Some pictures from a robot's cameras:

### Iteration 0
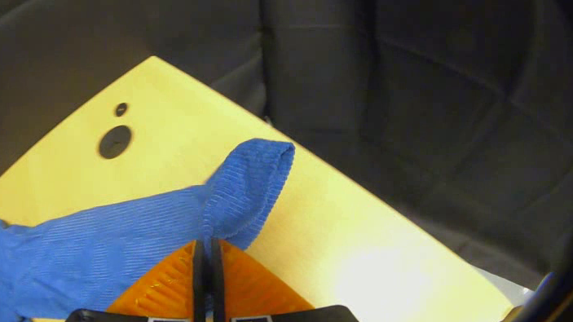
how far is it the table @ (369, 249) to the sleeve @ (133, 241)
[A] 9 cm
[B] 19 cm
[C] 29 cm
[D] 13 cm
[B] 19 cm

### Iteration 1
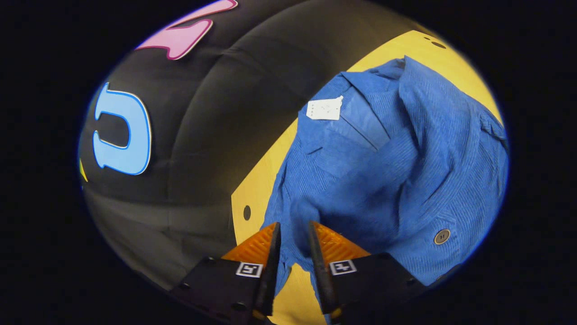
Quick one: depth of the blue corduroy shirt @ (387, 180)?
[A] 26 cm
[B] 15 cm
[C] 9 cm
[B] 15 cm
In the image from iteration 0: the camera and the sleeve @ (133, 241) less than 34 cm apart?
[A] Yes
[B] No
[A] Yes
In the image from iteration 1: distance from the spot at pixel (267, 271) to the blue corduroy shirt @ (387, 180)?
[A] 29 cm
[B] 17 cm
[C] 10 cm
[B] 17 cm

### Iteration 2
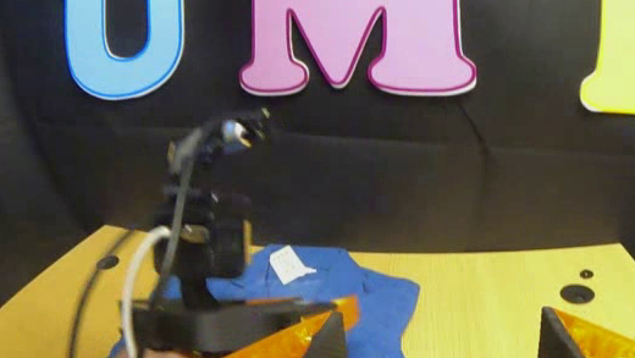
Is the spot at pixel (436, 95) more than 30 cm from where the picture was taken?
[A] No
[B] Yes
[B] Yes
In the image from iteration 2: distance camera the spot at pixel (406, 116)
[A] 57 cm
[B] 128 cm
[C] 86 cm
[A] 57 cm
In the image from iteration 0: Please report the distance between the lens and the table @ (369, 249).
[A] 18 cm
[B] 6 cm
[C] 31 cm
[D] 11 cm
[A] 18 cm
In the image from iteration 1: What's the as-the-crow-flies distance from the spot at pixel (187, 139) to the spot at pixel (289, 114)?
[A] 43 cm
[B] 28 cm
[B] 28 cm
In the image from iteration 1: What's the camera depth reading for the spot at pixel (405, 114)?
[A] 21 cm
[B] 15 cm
[B] 15 cm
